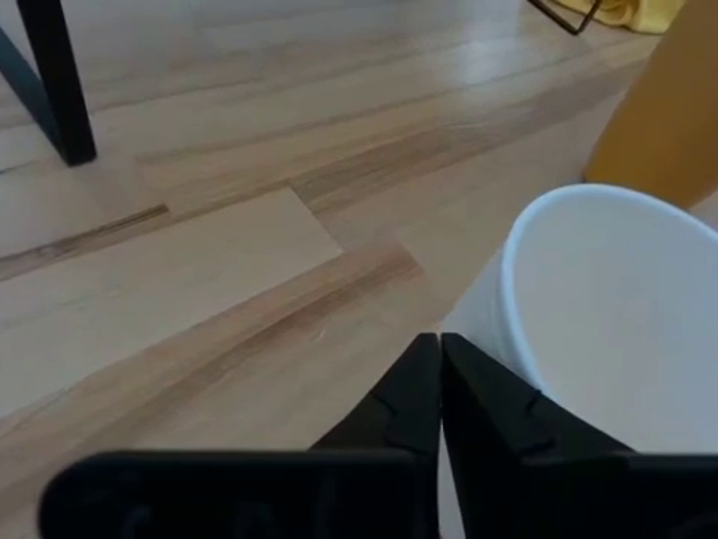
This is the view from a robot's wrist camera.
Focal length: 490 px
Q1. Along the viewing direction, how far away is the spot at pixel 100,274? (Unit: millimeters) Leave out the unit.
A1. 176

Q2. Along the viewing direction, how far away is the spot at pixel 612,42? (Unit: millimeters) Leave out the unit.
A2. 421

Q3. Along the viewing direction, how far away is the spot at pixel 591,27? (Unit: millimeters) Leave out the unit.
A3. 429

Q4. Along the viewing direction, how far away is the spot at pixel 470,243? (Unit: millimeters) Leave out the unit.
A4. 230

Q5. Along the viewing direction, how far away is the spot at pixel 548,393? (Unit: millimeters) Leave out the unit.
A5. 82

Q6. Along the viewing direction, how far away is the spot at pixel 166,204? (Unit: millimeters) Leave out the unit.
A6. 201

